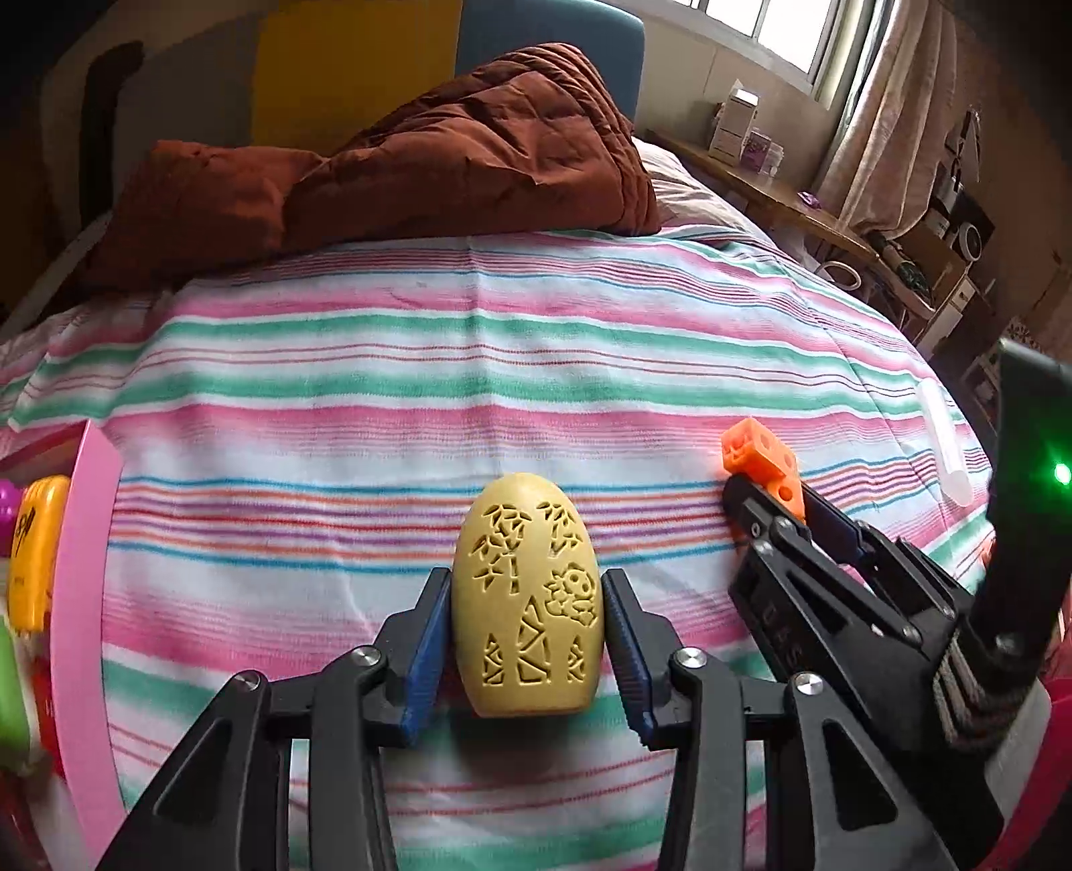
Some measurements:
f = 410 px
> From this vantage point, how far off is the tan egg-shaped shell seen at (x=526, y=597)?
Approximately 0.098 metres.
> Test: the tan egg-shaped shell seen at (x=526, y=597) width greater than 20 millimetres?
Yep.
